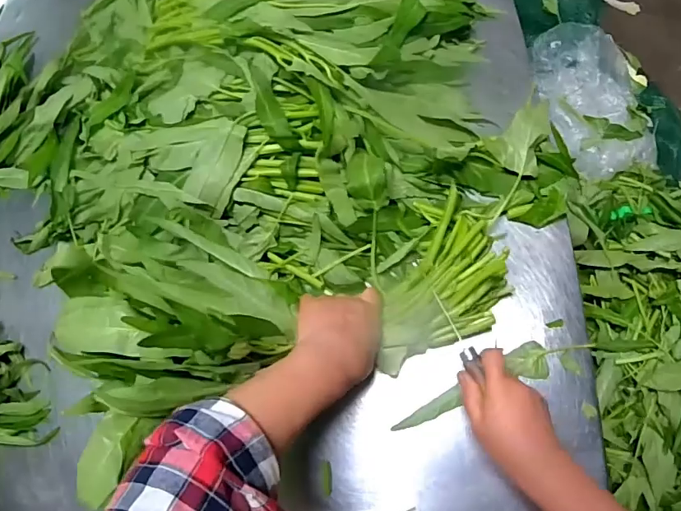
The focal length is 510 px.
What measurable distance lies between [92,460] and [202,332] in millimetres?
128

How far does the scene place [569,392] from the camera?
46.9 centimetres

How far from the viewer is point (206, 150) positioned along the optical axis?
1.669 feet

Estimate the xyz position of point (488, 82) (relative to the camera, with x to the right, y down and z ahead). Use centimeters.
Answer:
(17.8, -21.8, 58.9)

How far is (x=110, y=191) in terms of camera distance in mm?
577

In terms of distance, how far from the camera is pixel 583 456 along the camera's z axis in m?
0.45

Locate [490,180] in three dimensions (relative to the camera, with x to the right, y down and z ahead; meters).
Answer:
(0.162, -0.083, 0.532)

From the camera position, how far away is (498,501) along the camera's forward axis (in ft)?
1.48

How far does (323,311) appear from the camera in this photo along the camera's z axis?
44.8cm

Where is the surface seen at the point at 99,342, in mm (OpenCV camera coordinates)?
(-195, 66, 368)

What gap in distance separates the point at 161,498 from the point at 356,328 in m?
0.23

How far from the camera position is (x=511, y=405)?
410 mm

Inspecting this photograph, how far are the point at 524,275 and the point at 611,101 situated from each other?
0.60 metres

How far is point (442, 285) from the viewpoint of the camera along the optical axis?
490 millimetres

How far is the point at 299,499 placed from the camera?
0.47 metres
